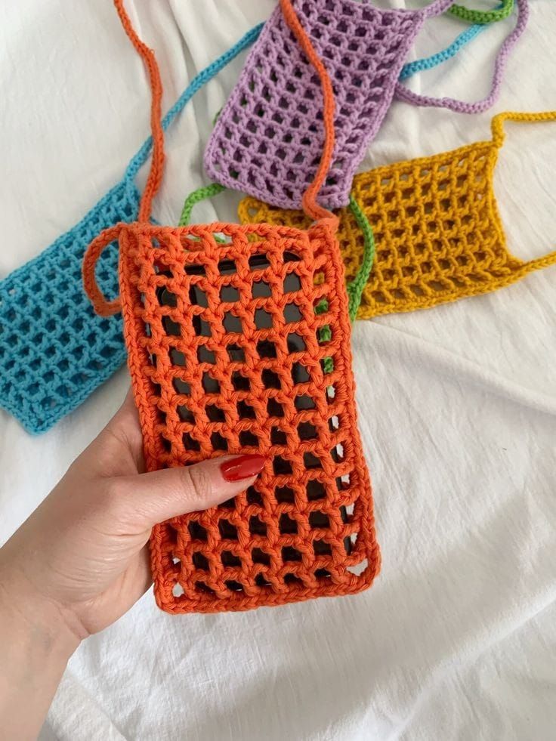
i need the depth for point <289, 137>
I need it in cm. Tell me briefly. Looking through the camera, point <289, 137> is about 50.0 cm away.
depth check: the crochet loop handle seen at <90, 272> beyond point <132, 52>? nope
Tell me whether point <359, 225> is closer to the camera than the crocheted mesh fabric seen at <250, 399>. nope
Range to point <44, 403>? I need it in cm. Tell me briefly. The camera sees point <44, 403> at a depth of 48.9 cm.
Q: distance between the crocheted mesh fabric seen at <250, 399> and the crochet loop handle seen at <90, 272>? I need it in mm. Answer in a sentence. The distance of the crocheted mesh fabric seen at <250, 399> from the crochet loop handle seen at <90, 272> is about 106 mm.
